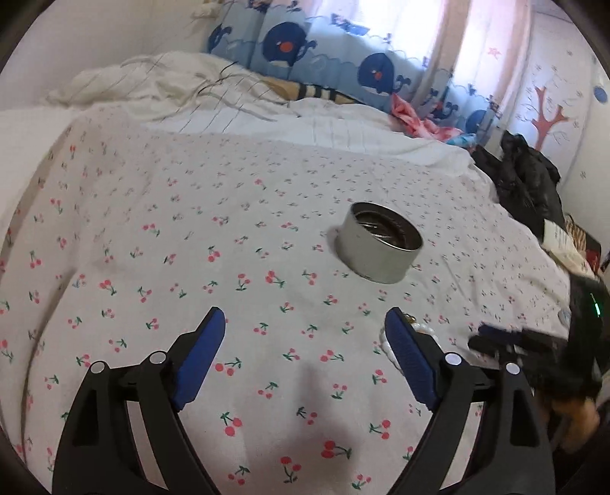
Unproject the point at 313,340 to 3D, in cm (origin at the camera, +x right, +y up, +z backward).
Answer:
(0.8, -7.3, -17.6)

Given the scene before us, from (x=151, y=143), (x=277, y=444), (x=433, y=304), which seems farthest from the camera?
(x=151, y=143)

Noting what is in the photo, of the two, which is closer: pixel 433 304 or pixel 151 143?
pixel 433 304

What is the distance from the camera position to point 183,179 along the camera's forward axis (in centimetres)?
26.9

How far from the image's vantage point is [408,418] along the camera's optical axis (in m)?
0.13

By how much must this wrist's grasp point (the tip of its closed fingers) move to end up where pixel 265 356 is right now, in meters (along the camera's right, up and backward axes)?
(-0.027, -0.043, -0.025)

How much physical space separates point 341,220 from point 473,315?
0.735 feet

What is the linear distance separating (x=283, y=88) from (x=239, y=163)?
0.70m

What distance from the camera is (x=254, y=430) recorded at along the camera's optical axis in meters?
0.11

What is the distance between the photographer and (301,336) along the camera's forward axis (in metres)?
0.18

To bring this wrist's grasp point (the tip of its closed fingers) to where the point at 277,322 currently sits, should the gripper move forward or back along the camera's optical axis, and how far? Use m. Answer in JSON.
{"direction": "forward", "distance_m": 0.051}

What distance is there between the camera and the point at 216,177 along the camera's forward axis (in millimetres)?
298

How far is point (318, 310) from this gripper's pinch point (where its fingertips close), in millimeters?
72

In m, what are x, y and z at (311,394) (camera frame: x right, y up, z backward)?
(0.006, -0.098, -0.136)

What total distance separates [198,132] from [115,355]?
48.8cm

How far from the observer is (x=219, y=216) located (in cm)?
24.6

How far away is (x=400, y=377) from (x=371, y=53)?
122.0 cm

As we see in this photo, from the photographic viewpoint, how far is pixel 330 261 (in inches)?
9.64

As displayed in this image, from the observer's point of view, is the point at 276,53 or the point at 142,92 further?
the point at 276,53

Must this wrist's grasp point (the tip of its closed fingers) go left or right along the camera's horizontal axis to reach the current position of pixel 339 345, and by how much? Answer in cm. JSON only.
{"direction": "right", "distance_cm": 3.0}

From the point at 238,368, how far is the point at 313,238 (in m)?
0.16

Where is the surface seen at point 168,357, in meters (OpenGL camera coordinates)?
(-0.047, -0.038, -0.066)

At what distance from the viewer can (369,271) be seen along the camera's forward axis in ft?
0.80

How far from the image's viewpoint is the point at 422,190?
0.50 meters

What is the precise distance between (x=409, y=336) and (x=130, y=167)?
0.40m

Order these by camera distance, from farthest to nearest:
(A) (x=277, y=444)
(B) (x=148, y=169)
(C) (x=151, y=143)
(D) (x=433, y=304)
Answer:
(C) (x=151, y=143), (B) (x=148, y=169), (D) (x=433, y=304), (A) (x=277, y=444)

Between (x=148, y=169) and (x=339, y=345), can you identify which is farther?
(x=148, y=169)
